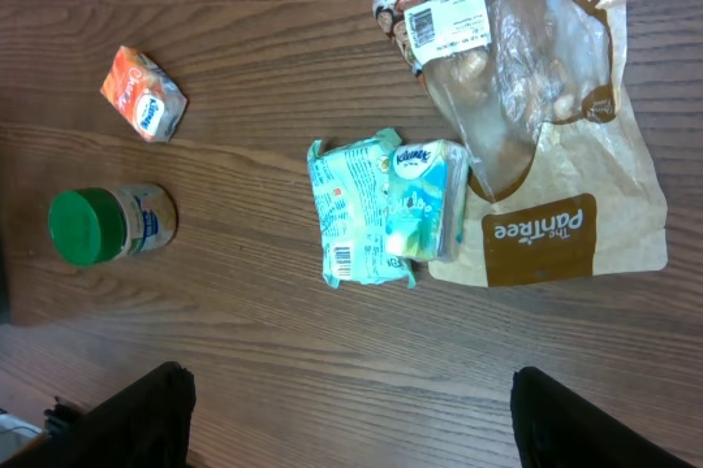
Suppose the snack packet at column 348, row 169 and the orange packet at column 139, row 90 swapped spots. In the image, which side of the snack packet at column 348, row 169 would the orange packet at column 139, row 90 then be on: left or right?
right
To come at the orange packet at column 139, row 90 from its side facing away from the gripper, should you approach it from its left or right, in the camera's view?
left
